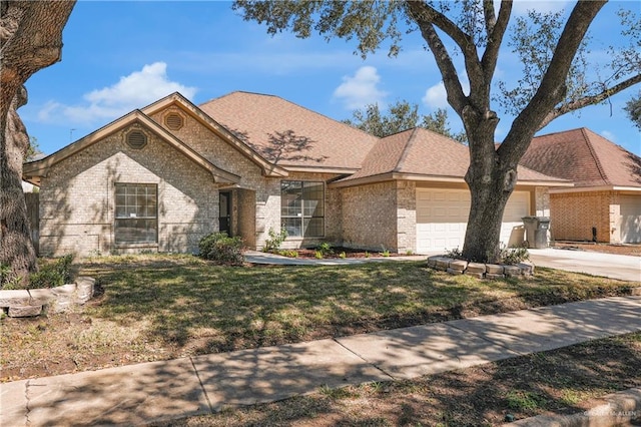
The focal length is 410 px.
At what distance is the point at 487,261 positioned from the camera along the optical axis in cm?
897

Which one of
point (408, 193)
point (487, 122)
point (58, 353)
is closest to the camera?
point (58, 353)

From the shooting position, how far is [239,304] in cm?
650

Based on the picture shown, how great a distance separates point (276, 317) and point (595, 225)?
2041cm

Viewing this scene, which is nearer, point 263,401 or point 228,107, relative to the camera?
point 263,401

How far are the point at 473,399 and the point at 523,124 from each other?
6.80 meters

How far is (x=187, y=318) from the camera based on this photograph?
5.78m

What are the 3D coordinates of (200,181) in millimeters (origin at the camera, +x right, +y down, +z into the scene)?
(-3865, -1019, 13375)

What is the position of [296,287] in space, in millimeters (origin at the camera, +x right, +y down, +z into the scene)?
(-441, 1378, 7754)

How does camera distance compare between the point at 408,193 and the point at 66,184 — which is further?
the point at 408,193

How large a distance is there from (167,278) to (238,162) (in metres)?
7.79

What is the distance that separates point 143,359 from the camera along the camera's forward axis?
4598mm

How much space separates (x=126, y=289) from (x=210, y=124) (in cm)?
882

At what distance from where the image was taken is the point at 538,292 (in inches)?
299

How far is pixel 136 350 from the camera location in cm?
479

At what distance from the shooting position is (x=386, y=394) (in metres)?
3.82

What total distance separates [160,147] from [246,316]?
346 inches

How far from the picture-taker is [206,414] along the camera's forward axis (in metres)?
3.39

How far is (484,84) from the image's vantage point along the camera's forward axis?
9109 mm

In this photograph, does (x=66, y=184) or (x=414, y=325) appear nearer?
(x=414, y=325)

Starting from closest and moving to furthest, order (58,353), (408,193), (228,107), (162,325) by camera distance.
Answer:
(58,353) → (162,325) → (408,193) → (228,107)

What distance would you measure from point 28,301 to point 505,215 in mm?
16534

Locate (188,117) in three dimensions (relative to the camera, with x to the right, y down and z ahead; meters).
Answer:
(-4.81, -3.50, 15.14)
